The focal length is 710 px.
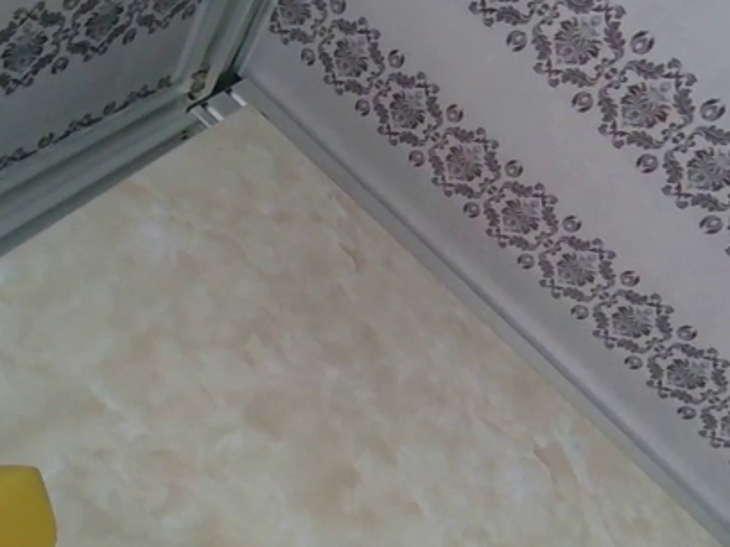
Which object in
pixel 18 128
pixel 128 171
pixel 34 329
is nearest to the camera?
pixel 34 329

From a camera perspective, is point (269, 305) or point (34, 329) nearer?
point (34, 329)

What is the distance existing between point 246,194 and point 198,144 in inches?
2.05

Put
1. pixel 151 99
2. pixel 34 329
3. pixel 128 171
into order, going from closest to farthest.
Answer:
pixel 34 329 < pixel 128 171 < pixel 151 99

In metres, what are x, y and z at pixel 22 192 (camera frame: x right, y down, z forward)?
(-0.221, -0.052, 0.464)

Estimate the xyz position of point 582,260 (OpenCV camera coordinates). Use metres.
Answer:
(0.167, -0.010, 0.534)

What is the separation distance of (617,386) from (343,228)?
0.868 feet

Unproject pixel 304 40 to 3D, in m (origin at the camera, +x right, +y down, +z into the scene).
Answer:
(-0.048, -0.185, 0.556)

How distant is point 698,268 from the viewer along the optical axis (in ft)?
1.589

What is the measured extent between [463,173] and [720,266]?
197 millimetres

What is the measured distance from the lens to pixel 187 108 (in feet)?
1.847

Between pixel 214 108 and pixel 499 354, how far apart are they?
30.0cm

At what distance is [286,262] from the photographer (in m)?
0.509

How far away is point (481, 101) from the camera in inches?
19.78

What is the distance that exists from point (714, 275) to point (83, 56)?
0.454 m

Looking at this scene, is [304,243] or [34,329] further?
[304,243]

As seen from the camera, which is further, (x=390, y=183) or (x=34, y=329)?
(x=390, y=183)

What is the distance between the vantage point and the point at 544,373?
59.2 centimetres

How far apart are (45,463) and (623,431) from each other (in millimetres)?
443

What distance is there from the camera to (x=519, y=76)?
47.6cm

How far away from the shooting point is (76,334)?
419 mm

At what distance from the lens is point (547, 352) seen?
0.592m

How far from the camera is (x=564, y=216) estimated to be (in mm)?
520
